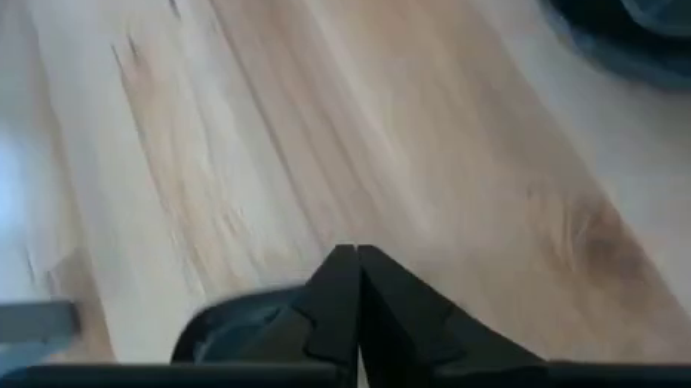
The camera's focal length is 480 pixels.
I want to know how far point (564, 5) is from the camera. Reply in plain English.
It's about 10.9 cm away.

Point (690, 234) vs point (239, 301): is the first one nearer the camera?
Yes

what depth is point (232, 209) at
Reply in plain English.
Estimated at 16.9 cm.

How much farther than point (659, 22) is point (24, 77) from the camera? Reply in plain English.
13.0 cm farther.

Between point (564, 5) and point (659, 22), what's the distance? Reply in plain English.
Somewhere around 1.9 cm.

